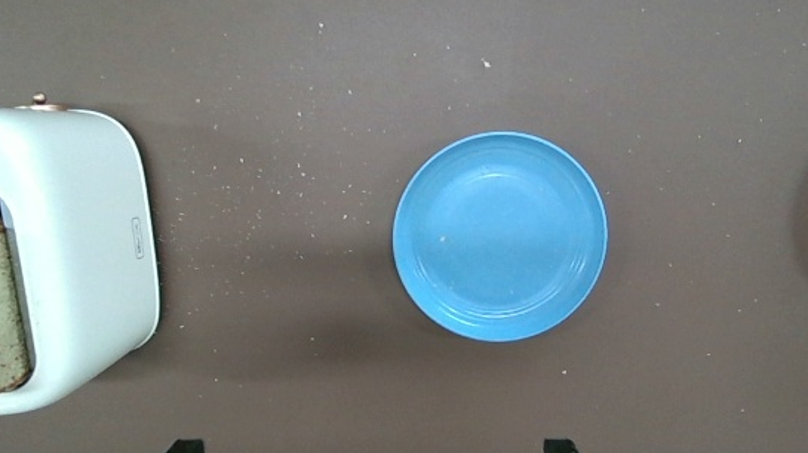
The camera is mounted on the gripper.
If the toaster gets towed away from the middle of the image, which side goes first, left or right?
left
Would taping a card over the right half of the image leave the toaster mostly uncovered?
yes
